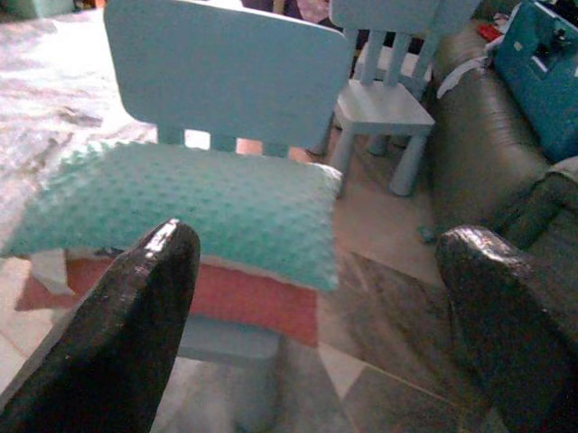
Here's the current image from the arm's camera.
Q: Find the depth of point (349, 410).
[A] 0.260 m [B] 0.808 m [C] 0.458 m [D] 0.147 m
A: B
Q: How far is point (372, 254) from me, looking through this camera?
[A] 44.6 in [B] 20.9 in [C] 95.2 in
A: A
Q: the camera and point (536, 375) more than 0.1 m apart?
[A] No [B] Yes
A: A
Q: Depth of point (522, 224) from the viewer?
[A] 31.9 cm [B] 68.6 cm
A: B
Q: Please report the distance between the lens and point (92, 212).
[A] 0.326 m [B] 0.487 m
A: B
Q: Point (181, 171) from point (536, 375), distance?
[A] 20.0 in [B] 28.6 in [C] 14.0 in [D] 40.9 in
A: A
